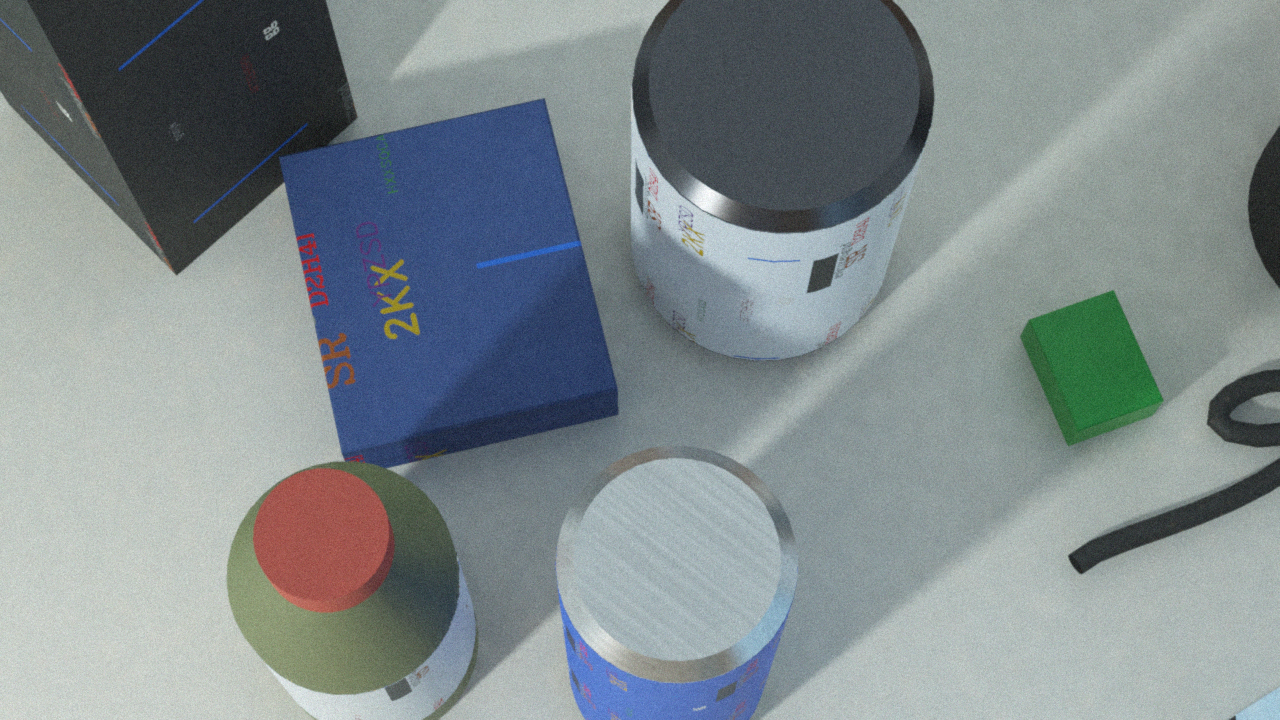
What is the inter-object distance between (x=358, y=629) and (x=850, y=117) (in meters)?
0.169

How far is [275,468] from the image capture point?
65.0 centimetres

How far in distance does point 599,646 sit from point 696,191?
11.9cm

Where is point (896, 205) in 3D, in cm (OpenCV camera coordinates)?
(6.4, -3.8, 58.0)

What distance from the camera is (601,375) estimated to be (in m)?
0.632

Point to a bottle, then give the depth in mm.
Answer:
[354,595], 515 mm

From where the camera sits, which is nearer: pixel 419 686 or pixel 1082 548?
pixel 419 686

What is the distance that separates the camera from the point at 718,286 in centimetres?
60.4

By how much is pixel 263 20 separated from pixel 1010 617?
25.6 centimetres

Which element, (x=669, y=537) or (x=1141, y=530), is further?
(x=1141, y=530)

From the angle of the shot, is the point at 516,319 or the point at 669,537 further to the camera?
the point at 516,319

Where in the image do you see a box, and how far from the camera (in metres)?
[448, 286], 0.639 metres

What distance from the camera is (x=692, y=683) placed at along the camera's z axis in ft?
1.651

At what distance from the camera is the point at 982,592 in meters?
0.640

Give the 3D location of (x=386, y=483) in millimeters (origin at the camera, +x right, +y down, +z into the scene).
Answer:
(-60, 29, 549)

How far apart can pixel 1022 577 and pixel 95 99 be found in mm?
278

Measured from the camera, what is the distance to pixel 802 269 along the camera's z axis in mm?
585

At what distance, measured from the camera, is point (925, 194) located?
26.60 inches

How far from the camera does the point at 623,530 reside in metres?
0.507
